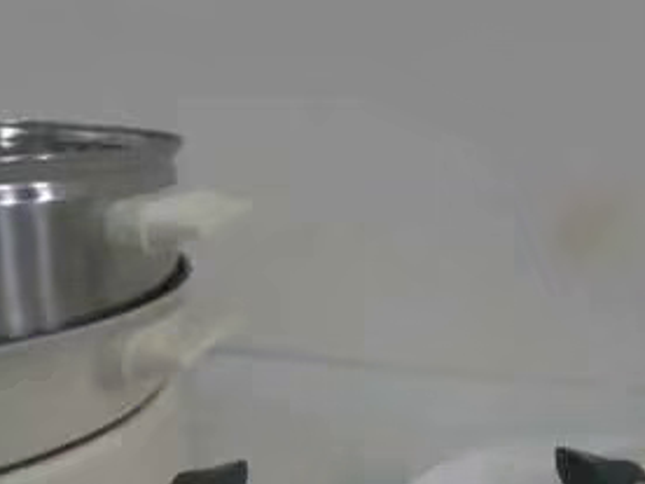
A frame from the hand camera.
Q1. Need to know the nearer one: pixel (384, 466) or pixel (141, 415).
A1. pixel (141, 415)

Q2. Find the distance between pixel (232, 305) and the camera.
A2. 72.0 centimeters

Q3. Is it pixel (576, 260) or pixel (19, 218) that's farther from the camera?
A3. pixel (576, 260)

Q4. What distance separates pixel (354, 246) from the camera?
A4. 68.6 centimeters

